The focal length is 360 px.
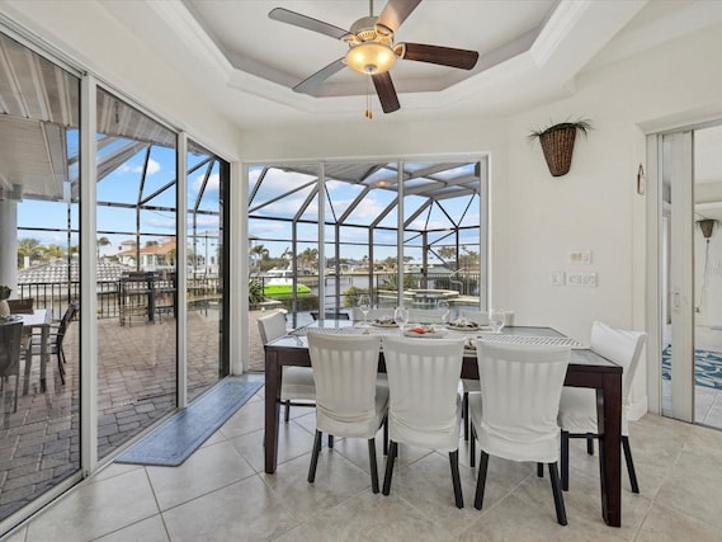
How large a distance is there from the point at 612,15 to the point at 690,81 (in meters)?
1.01

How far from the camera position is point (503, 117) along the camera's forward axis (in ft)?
12.4

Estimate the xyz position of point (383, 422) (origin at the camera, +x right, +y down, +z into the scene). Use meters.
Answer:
(0.14, 0.94, 2.26)

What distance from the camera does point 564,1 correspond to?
2270mm

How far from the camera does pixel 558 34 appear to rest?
2502 millimetres

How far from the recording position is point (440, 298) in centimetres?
430

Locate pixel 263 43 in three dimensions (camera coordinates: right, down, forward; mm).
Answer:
(-790, -1827, 2882)

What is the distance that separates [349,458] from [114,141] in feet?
8.87

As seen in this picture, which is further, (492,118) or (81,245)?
(492,118)

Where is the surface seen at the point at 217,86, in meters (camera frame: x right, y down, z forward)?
(-1.26, -1.62, 3.13)

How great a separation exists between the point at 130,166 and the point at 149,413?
192 cm

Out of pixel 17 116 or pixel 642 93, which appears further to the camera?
pixel 642 93

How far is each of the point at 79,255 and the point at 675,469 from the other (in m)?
3.93

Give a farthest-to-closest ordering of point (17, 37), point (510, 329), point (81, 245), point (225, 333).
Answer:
point (225, 333), point (510, 329), point (81, 245), point (17, 37)

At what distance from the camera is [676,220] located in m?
3.06

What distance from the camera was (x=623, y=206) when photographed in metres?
3.10

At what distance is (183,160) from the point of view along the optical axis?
3152 millimetres

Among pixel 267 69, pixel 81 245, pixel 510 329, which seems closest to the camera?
pixel 81 245

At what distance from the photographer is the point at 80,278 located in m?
2.14

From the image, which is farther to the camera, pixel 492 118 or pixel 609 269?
pixel 492 118

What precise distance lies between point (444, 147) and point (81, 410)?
3808mm

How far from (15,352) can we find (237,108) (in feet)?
9.05

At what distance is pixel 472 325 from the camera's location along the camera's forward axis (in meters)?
2.65
